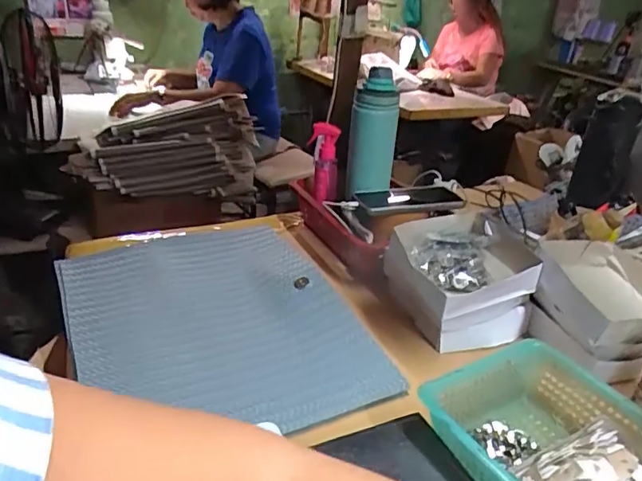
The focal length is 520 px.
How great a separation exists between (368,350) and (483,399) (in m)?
0.13

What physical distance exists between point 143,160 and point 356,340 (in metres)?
0.80

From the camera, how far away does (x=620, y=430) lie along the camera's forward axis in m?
0.48

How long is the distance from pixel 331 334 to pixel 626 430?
303 mm

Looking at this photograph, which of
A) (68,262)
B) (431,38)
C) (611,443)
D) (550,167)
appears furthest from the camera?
(431,38)

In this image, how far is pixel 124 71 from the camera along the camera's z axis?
186.5cm

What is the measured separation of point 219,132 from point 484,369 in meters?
0.93

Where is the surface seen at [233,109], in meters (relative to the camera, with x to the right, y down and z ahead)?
(-0.214, -0.320, 1.280)

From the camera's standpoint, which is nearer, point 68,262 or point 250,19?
point 68,262

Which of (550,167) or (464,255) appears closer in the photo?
(464,255)

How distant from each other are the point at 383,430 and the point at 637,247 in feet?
1.78

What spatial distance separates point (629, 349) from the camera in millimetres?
560

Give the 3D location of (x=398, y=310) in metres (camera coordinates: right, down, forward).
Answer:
(0.099, 0.090, 0.667)

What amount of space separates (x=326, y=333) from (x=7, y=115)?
1148 millimetres

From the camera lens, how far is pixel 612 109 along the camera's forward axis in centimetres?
76.0

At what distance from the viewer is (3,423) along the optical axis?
0.569 ft

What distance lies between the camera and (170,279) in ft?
2.27

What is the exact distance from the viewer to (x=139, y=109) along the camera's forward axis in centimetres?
148.6

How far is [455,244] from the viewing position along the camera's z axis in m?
0.62

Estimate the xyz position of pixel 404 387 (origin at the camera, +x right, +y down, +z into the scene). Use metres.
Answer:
(0.089, 0.157, 0.559)

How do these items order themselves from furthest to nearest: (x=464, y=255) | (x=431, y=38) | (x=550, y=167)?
1. (x=431, y=38)
2. (x=550, y=167)
3. (x=464, y=255)

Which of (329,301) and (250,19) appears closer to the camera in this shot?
(329,301)

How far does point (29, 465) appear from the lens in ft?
0.56
